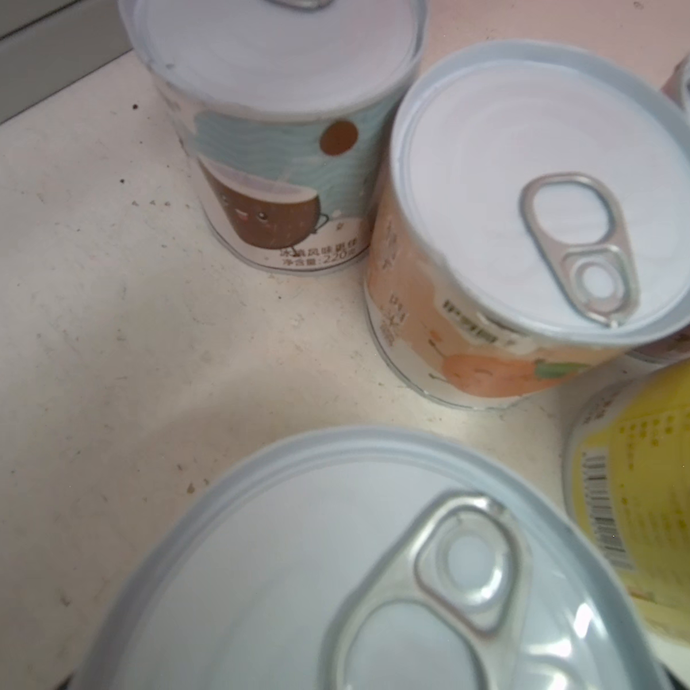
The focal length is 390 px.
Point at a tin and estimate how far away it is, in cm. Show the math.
Pixel: (551, 250)
Edges: (456, 53), (595, 364)
Span in pixels = sqrt((595 - 456)**2 + (364 - 53)**2) = 341 px
Actual span ~ 7.3 cm
Depth = focal length * actual span / span in pixels = 390 * 7.3 / 341 = 8.3 cm
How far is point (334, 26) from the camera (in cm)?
9.6
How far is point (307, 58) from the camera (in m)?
0.09
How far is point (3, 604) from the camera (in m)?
0.10
